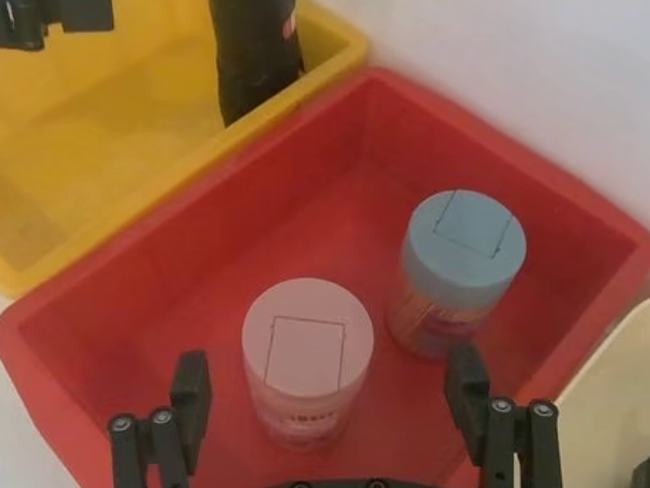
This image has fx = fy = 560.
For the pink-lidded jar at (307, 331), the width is 45 mm.
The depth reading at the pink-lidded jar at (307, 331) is 208 mm.
